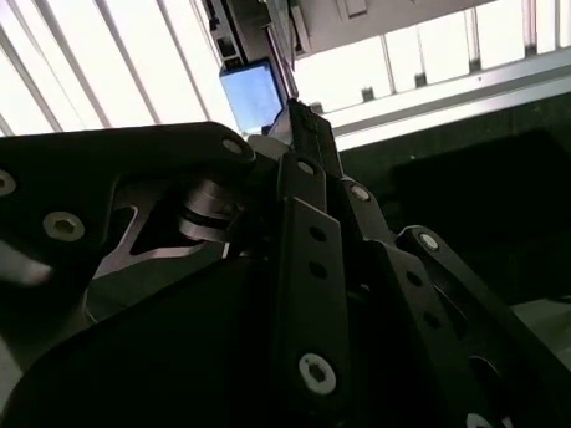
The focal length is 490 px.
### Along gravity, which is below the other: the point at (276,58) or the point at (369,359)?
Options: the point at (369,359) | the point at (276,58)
the point at (276,58)

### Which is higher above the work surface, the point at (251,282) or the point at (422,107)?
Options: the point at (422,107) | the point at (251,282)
the point at (251,282)

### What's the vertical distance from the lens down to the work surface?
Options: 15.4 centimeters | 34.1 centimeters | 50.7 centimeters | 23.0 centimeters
34.1 centimeters

